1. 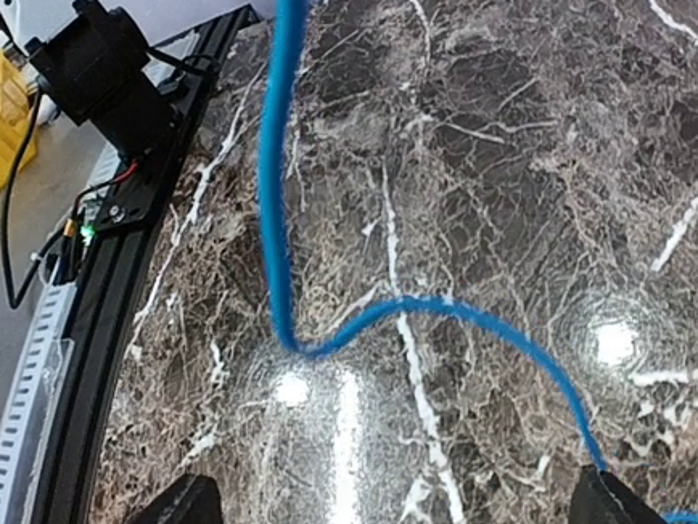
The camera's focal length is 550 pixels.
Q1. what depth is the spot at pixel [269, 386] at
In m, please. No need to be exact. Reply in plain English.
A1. 0.29 metres.

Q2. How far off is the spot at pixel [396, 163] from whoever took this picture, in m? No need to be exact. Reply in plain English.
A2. About 0.34 metres.

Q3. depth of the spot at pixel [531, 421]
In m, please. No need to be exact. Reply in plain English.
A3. It's roughly 0.22 metres from the lens.

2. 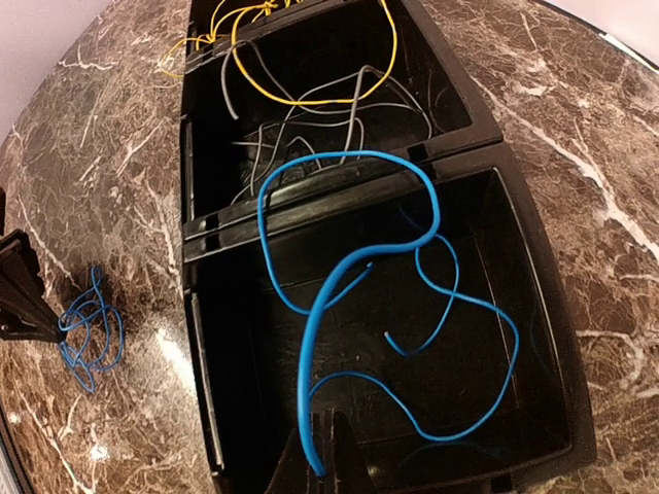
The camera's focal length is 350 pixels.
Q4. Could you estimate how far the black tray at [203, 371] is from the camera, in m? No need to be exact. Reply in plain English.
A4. About 0.17 metres.

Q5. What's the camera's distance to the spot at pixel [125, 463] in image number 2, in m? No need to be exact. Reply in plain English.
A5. About 0.22 metres.

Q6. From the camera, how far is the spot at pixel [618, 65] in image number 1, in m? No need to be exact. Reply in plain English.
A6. I'd say 0.30 metres.

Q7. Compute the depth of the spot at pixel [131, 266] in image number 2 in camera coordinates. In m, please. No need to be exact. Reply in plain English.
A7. Around 0.26 metres.

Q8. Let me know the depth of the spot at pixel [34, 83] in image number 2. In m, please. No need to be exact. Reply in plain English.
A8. I'd estimate 0.51 metres.

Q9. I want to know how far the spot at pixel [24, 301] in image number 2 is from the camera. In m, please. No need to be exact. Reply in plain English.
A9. It's roughly 0.20 metres from the lens.

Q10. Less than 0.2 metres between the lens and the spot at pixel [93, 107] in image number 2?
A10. No.

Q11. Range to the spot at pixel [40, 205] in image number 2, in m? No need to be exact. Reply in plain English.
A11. Estimated at 0.35 metres.

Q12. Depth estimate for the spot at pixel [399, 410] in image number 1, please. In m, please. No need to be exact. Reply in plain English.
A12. Approximately 0.25 metres.

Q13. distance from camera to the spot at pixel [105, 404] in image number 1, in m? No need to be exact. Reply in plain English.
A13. Its depth is about 0.33 metres.

